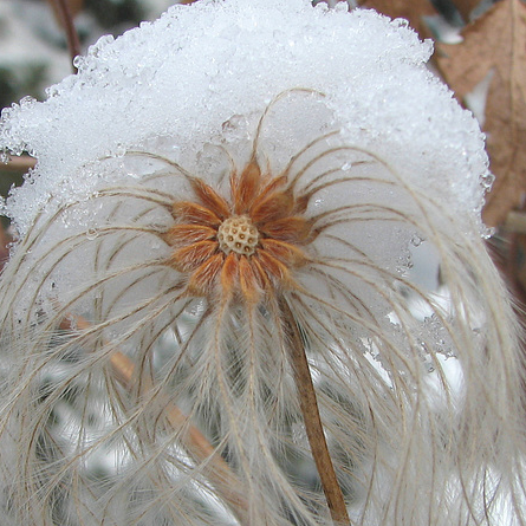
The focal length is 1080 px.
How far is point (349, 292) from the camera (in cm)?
10.2
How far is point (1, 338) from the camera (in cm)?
10.5
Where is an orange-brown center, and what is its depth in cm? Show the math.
Pixel: (240, 236)
Endpoints: (167, 264), (305, 209)
Size in the image = sqrt((305 - 167)^2 + (264 - 209)^2) = 149 px
Actual size ≈ 1.4 cm
Distance from the camera = focal length * actual size / size in the image = 1080 * 1.4 / 149 = 10.1 cm
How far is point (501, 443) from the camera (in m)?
0.096
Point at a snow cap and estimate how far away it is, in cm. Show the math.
Pixel: (235, 88)
Endpoints: (5, 112), (448, 91)
Size in the image = sqrt((448 - 5)^2 + (112 - 91)^2) = 443 px
Actual size ≈ 4.0 cm
Distance from the camera = focal length * actual size / size in the image = 1080 * 4.0 / 443 = 9.8 cm
